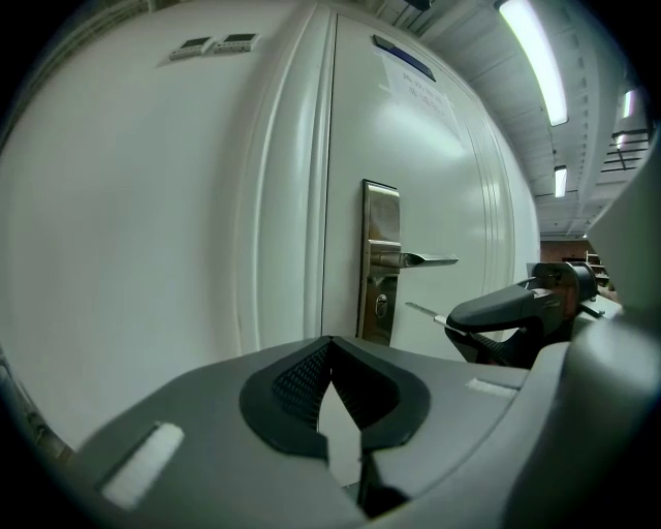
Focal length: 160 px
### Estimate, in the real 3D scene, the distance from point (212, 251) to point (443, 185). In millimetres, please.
467mm.

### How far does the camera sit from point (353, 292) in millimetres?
236mm.

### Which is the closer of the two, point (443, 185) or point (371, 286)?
Point (371, 286).

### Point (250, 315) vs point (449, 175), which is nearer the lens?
Point (250, 315).

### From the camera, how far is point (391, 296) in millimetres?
249mm.

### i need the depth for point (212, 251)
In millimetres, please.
164mm.

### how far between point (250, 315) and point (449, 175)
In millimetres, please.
513mm.

